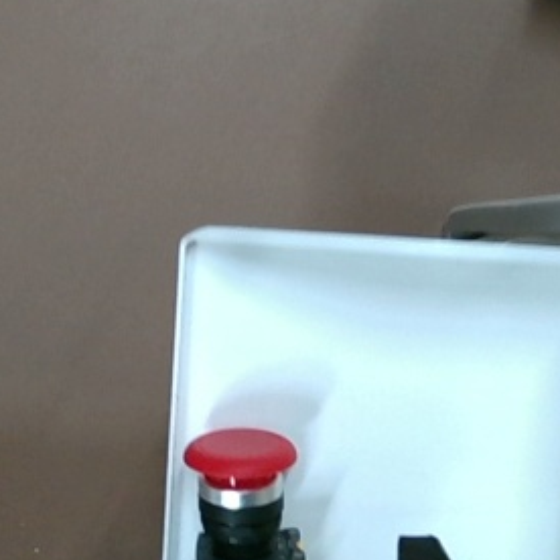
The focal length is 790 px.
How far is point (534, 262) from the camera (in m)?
0.254
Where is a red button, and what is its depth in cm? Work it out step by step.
Location: (240, 457)
Edges: (183, 458), (295, 458)
Span in the image = 295 − 183 = 112 px
Real span ≈ 3.5 cm
Depth = focal length × real span ÷ span in the image = 790 × 3.5 ÷ 112 = 24.7 cm
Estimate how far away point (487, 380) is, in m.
0.267
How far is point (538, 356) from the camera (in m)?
0.263
